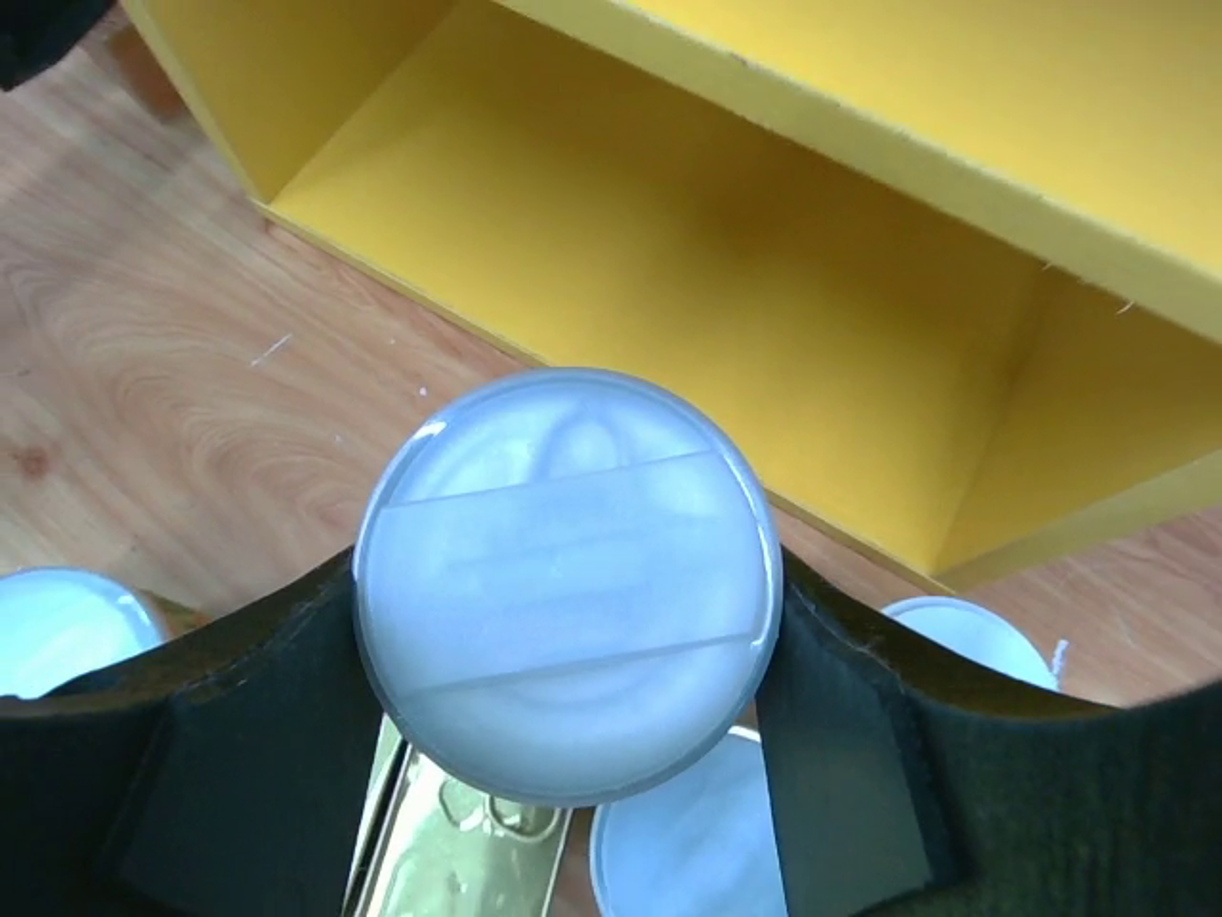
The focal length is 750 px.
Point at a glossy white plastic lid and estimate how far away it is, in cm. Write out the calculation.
Location: (566, 562)
Edge pixels: (567, 371), (567, 805)
Size in pixels = 805 - 371 = 434 px
Real size: about 6.6 cm
Distance from the camera = focal length * real size / size in pixels = 750 * 6.6 / 434 = 11.4 cm
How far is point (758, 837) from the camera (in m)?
0.199
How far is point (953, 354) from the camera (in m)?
0.316
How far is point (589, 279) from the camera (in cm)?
32.5
